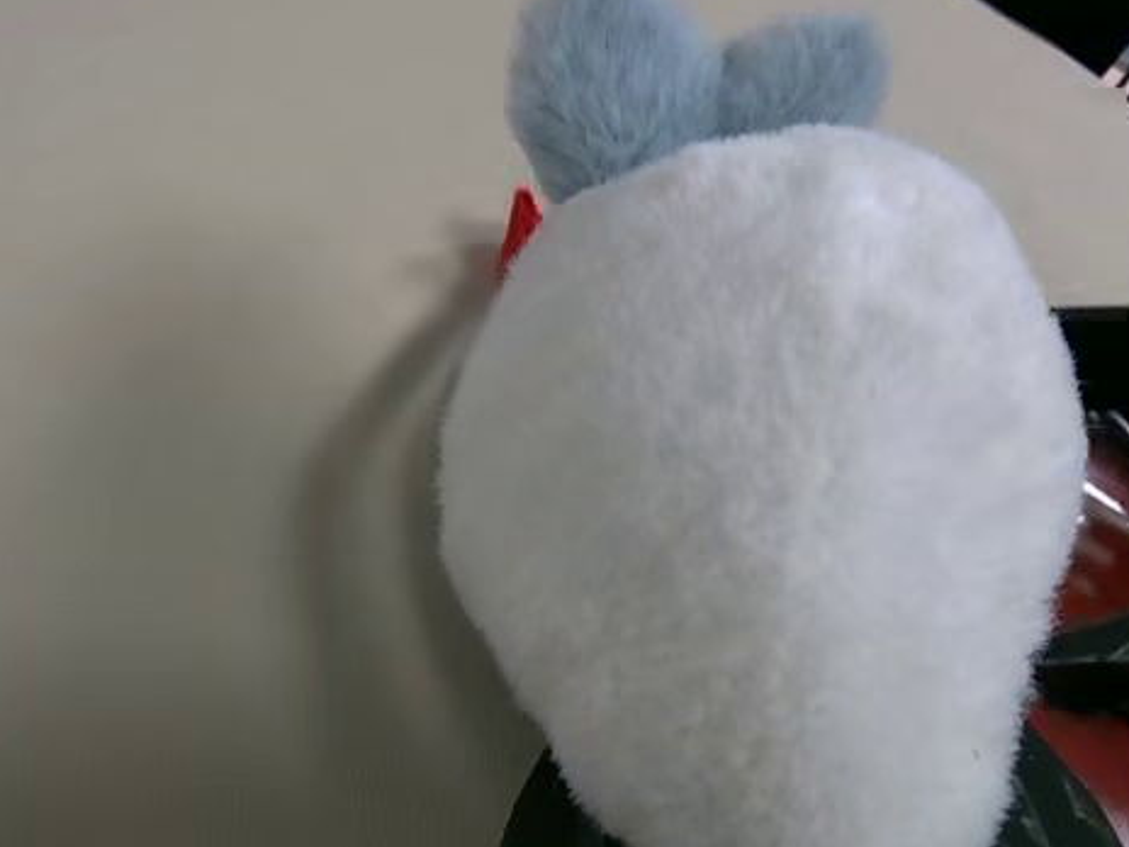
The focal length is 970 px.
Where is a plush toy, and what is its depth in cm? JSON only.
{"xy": [767, 565], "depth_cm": 5.7}
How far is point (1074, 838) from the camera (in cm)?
6.6
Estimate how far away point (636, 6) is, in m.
0.080
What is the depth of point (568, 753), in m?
0.063
